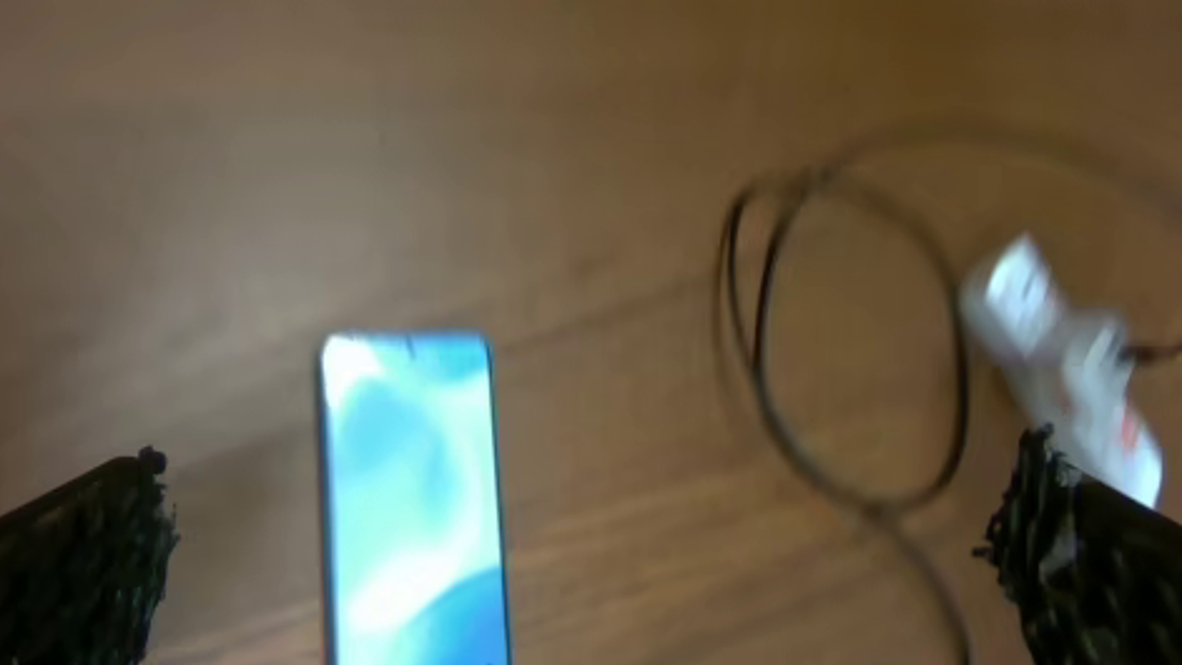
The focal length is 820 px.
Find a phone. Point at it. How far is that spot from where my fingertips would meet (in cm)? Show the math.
Where the fingertips would meet: pixel (553, 506), depth: about 9.5 cm
Phone: pixel (417, 603), depth: about 33.9 cm
Forward = object depth - fingertip depth = 33.9 - 9.5 = 24.4 cm
Right of the fingertips: about -5.9 cm
Down from the fingertips: about 12.7 cm
Total distance = sqrt(forward^2 + right^2 + down^2) = sqrt(24.4^2 + (-5.9)^2 + 12.7^2) = 28.1 cm
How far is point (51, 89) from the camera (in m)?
0.32
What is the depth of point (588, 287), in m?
0.42
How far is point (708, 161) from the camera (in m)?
0.47
